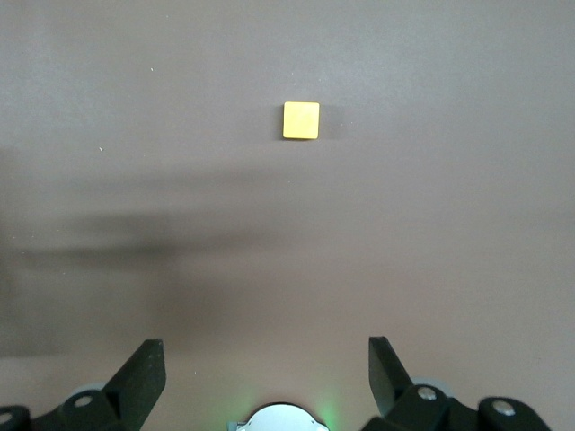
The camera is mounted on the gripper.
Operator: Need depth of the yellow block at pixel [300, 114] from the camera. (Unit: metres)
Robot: 0.488 m
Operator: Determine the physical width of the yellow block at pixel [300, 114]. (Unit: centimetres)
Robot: 4.8 cm
